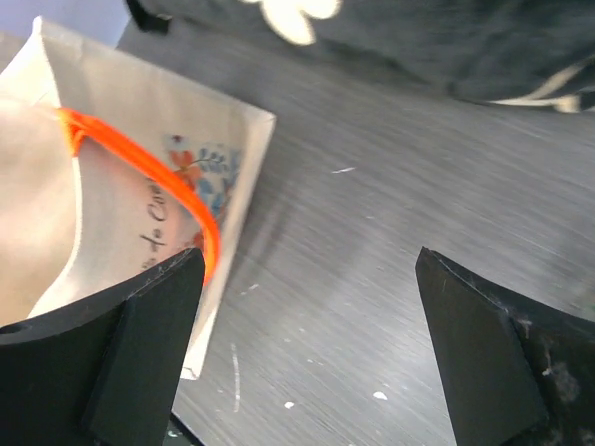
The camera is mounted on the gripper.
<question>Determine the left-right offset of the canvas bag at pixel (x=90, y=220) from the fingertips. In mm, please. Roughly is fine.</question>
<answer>141 left</answer>
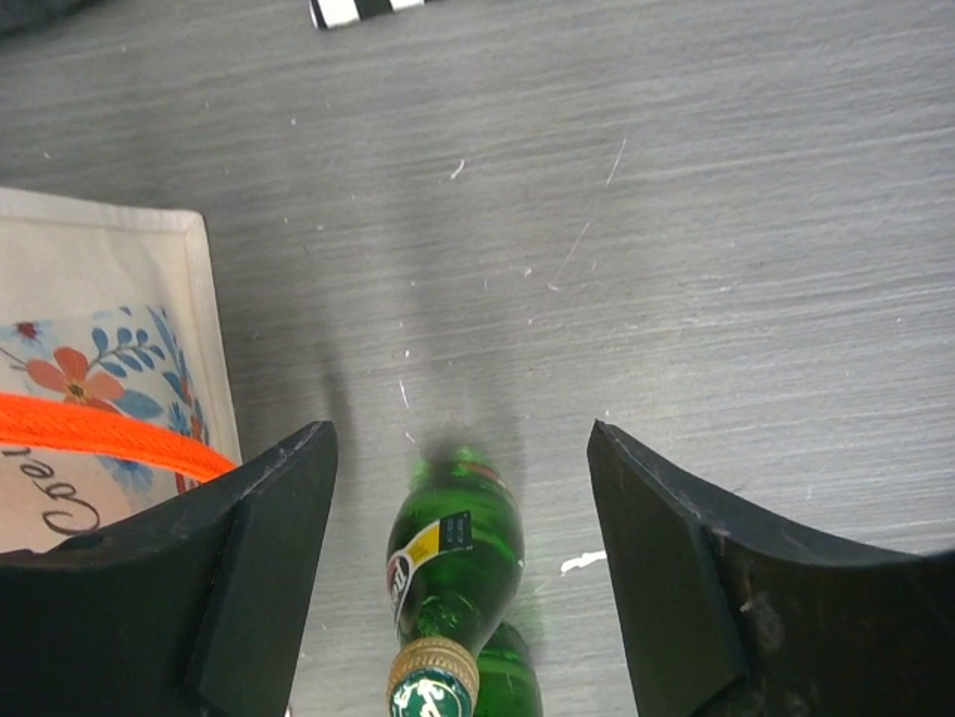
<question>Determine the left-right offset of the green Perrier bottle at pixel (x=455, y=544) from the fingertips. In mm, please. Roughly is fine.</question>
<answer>3 left</answer>
